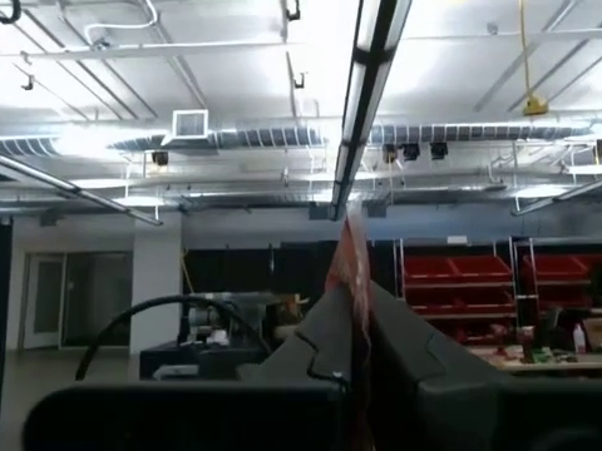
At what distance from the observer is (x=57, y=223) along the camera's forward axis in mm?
4882

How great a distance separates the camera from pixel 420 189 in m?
4.41

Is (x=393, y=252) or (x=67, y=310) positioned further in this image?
(x=67, y=310)

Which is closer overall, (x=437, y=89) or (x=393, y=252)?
(x=437, y=89)

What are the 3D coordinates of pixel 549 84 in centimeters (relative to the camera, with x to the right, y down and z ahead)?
(209.9, -119.0, 335.2)

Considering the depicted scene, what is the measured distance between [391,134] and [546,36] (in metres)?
1.29

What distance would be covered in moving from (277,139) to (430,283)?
195.0cm

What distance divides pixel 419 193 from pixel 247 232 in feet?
6.59

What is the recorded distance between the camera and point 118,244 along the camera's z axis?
4847 millimetres

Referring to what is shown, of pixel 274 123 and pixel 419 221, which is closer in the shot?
pixel 274 123

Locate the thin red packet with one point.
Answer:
(353, 282)

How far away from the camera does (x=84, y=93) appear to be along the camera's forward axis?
11.486 ft

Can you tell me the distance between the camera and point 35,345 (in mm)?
4608

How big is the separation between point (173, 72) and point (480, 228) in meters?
3.49

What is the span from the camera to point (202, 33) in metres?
2.88

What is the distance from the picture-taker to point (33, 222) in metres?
4.87

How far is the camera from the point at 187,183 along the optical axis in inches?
182.04

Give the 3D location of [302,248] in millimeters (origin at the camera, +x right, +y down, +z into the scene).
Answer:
(22, 259, 4534)
